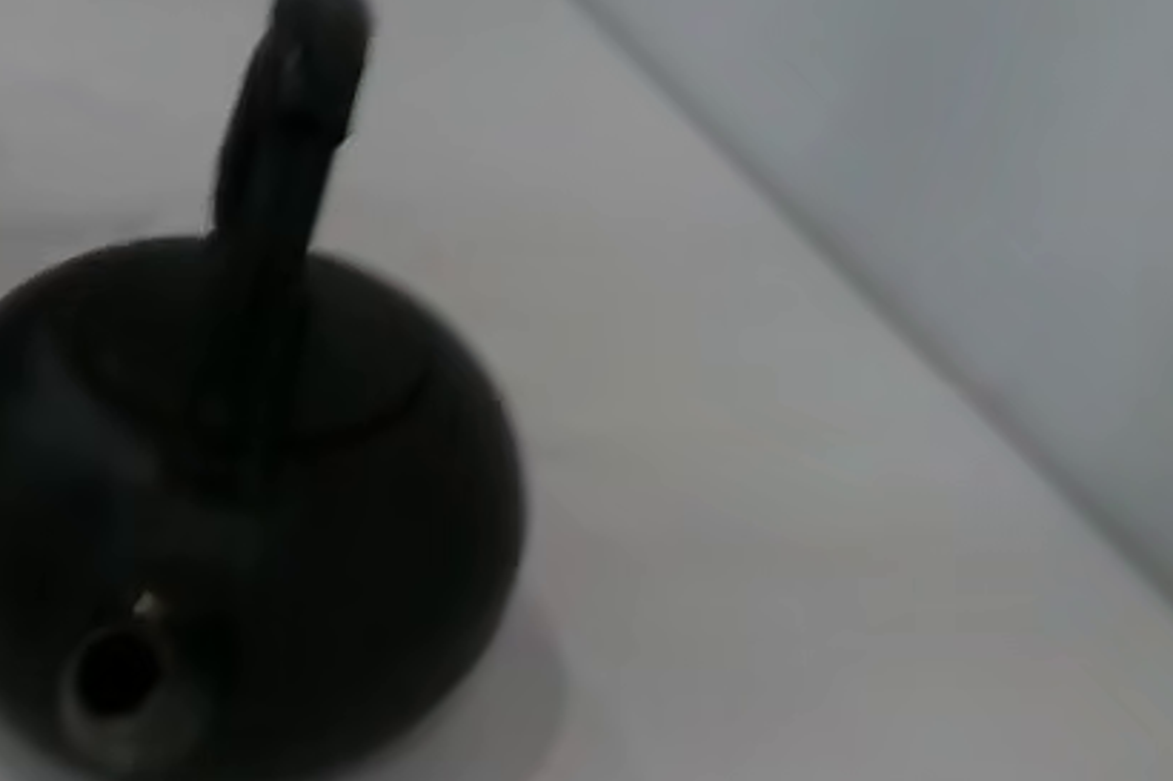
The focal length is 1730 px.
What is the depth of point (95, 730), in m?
0.268
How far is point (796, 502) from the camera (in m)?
0.486
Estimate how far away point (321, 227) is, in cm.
56.1
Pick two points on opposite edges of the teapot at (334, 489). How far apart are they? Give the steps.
Real span: about 11.7 cm
Endpoints: (73, 260), (494, 630)
Span in pixels = sqrt((494 - 73)^2 + (630 - 260)^2) = 560 px
